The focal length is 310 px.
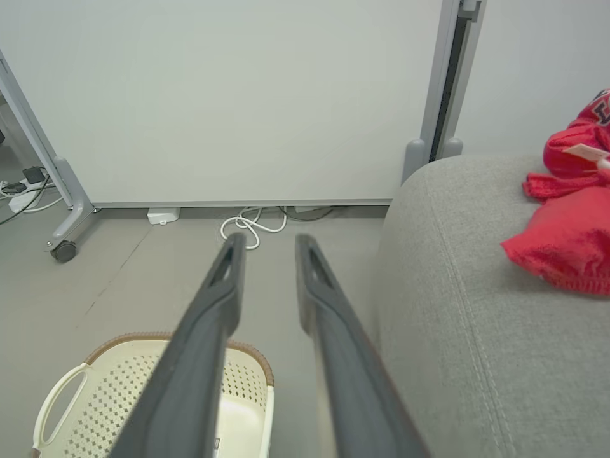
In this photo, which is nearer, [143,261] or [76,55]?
[76,55]

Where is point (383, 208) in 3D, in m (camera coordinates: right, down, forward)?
(0.222, -0.059, 0.920)

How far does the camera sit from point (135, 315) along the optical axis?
66.2cm

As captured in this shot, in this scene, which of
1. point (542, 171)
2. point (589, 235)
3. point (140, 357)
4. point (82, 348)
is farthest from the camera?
point (82, 348)

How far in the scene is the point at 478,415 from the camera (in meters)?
0.21

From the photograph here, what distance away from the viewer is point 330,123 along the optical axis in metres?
0.70

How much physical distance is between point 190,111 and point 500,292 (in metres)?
0.69

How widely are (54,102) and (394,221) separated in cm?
84.2

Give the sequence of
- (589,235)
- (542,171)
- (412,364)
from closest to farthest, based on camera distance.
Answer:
1. (589,235)
2. (412,364)
3. (542,171)

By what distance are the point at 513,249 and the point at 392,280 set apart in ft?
0.63

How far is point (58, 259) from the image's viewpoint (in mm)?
793

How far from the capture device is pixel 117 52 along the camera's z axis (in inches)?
24.31

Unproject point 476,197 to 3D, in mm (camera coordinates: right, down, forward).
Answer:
(185, -34, 353)

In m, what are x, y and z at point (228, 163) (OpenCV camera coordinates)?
(-0.198, -0.167, 0.780)

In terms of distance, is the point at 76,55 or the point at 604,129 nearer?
the point at 604,129

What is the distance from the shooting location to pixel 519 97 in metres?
0.64

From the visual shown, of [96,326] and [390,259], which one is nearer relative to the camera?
[390,259]

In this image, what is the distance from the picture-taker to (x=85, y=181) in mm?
843

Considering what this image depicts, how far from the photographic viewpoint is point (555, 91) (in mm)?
626

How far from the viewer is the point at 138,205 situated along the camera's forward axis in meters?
0.89

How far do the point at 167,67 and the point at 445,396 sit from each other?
0.74 m

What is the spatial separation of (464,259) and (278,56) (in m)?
0.53

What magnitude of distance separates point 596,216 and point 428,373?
0.17 m
